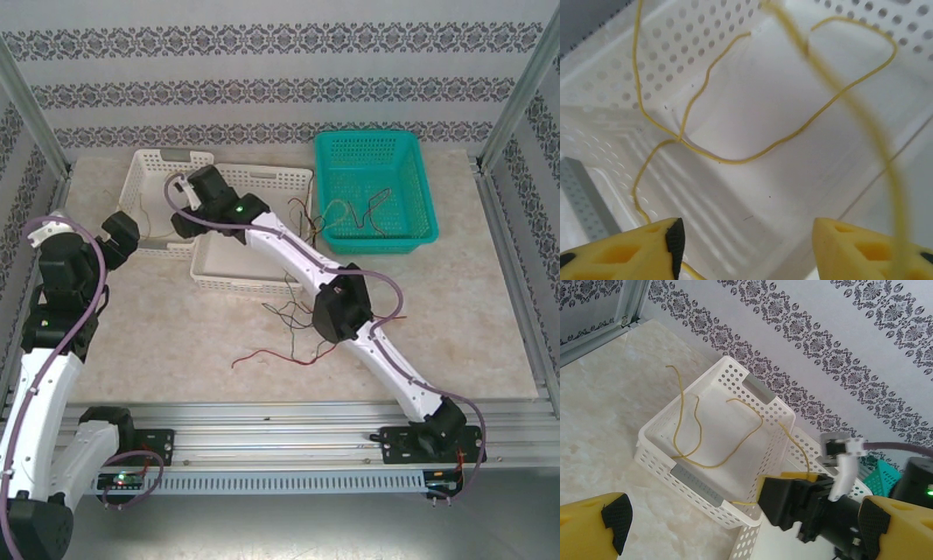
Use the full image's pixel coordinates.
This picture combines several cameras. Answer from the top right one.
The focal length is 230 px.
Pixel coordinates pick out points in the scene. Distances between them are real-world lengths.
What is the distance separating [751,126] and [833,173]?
88 millimetres

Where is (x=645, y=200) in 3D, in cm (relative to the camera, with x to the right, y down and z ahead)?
(-8.8, 5.0, 19.8)

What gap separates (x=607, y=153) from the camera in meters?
0.208

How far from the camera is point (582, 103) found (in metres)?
0.195

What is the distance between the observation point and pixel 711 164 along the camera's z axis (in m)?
0.220

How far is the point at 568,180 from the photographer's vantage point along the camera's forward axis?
0.144 metres

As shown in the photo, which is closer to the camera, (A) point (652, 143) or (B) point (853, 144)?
(B) point (853, 144)

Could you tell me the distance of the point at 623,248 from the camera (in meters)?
0.072

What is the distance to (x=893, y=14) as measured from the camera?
0.204 meters

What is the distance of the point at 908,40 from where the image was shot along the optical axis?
0.676 ft

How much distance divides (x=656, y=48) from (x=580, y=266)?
19.8 centimetres

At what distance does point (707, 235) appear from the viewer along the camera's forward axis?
7.67 inches

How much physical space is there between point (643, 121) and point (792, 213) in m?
0.179

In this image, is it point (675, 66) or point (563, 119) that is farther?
point (675, 66)

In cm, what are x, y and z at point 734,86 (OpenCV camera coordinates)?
(-1.4, -6.0, 25.0)

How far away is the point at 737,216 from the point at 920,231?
14.1 cm

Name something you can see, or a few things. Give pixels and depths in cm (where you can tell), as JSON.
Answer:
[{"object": "yellow cable", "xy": [735, 161]}, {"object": "white basket", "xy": [595, 76], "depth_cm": 18.9}]
